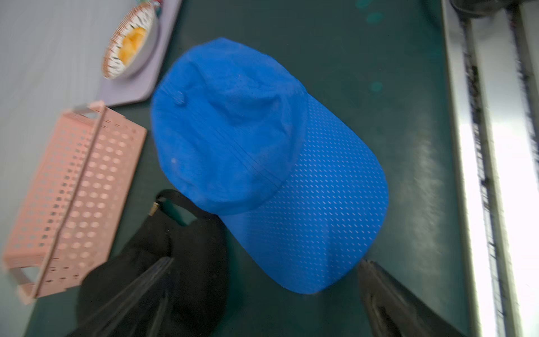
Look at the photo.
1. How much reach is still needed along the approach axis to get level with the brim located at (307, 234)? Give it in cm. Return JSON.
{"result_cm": 6.3}
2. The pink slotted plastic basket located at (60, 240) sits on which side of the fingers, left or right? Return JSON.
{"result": "left"}
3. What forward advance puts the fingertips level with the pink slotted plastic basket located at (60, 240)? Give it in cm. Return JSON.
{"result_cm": 13.6}
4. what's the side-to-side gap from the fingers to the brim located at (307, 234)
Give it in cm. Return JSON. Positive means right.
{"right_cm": 3.7}
